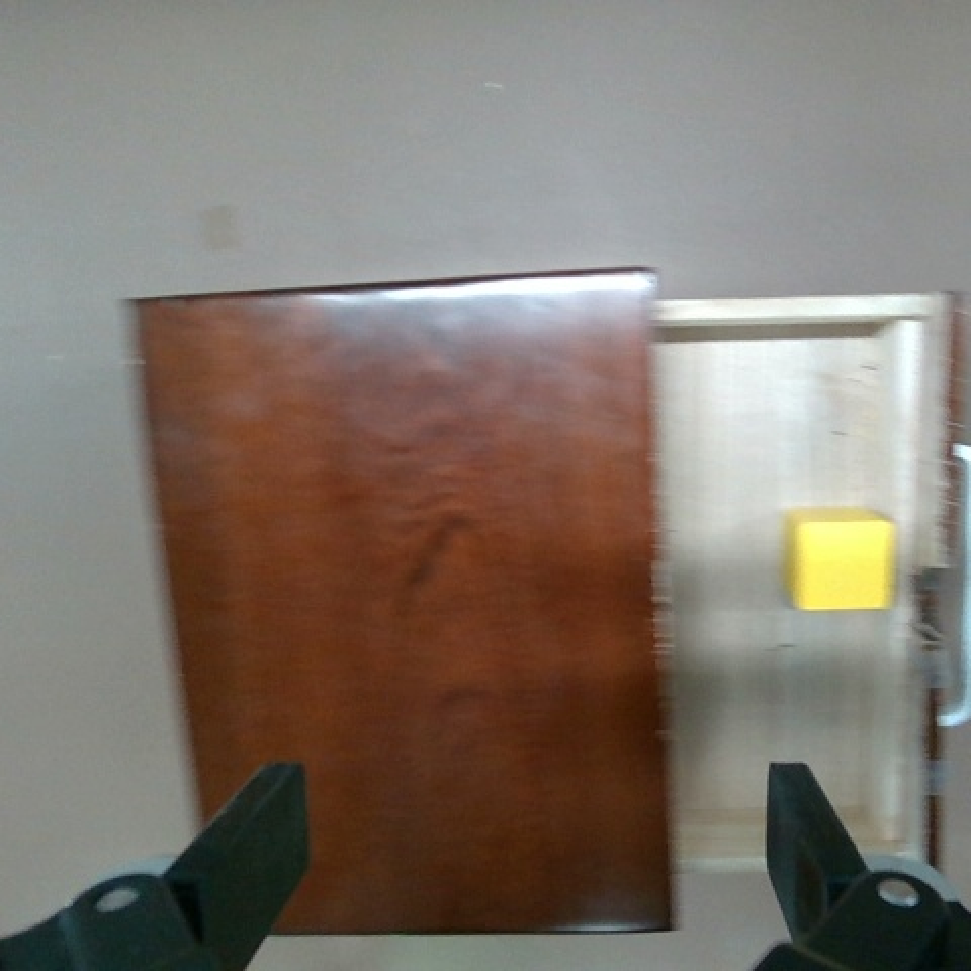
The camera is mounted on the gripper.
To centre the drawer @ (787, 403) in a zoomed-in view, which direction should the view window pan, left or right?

right

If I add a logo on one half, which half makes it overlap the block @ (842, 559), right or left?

right

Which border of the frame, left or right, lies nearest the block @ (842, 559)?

right

